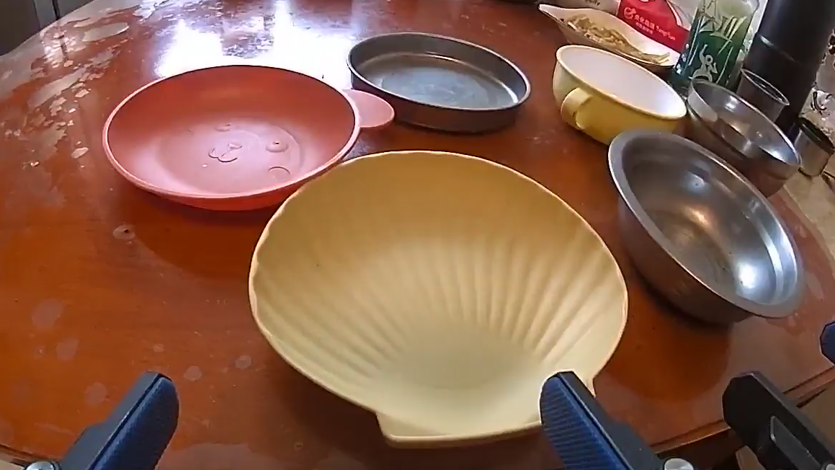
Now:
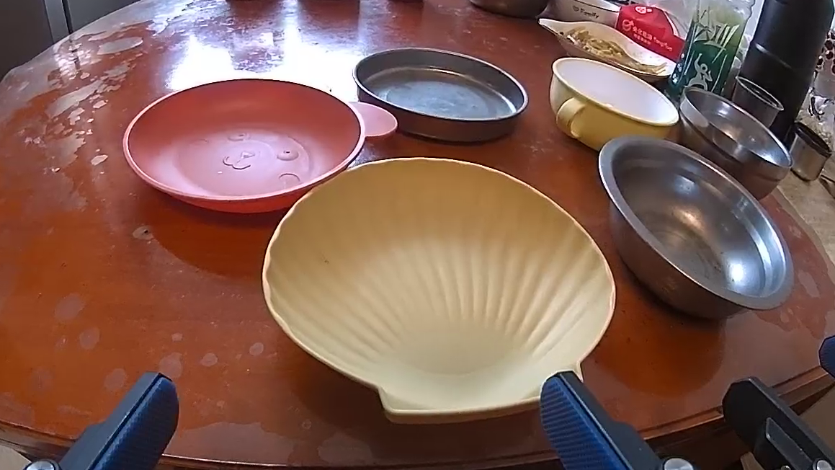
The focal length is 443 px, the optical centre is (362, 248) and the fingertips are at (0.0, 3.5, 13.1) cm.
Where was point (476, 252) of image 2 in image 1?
[480, 255]
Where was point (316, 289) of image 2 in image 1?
[307, 296]
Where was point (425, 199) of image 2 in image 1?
[426, 195]
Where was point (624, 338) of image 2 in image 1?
[634, 345]
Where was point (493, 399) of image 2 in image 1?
[500, 422]
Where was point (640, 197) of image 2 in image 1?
[650, 194]
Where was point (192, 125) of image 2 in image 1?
[177, 115]
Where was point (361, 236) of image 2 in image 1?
[357, 237]
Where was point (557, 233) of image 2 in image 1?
[566, 234]
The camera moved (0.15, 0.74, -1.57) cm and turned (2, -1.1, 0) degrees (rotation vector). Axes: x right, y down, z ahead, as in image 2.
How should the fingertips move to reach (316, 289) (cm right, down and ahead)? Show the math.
Match in image 1: (307, 296)
Lens distortion: small
Corrected for the turn = (307, 296) rotated by (-2, 1.1, 0) degrees = (315, 312)
Disparity in y = 312 - 289 = 23 px
Pixels from centre = 312 - 248 = 64 px
Depth = (focal length * move down - pixels from centre * move ahead) / disparity = (443 * 0.74 - 64 * (-1.57)) / 23 = (327.82 - (-100.48)) / 23 = 428.3 / 23 = 18.6 cm
Right of the camera = (x - centre x) * depth / focal length = (316 - 362) * 18.6 / 443 = -1.9 cm
Down from the camera = (y - centre y) * depth / focal length = (289 - 248) * 18.6 / 443 = 1.7 cm
Offset = (right, down, depth) - fingertips = (-1.9, 1.7, 18.6) - (0.0, 3.5, 13.1) = (-1.9, -1.8, 5.5) cm
Would closing now pinch that exact spot? no
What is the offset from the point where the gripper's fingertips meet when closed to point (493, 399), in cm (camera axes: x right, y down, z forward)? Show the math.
Match in image 1: (500, 422)
Lens distortion: noticeable, but triangulation still works here
Corrected for the turn = (500, 422) rotated by (-2, 1.1, 0) degrees = (511, 441)
Disparity in y = 441 - 399 = 42 px
Pixels from centre = 441 - 248 = 193 px
Depth = (focal length * move down - pixels from centre * move ahead) / disparity = (443 * 0.74 - 193 * (-1.57)) / 42 = (327.82 - (-303.01)) / 42 = 630.83 / 42 = 15.0 cm
Right of the camera: about 4.8 cm
Down from the camera: about 5.5 cm
Offset = (right, down, depth) - fingertips = (4.8, 5.5, 15.0) - (0.0, 3.5, 13.1) = (4.8, 2.0, 1.9) cm
Would closing now pinch that exact spot? no
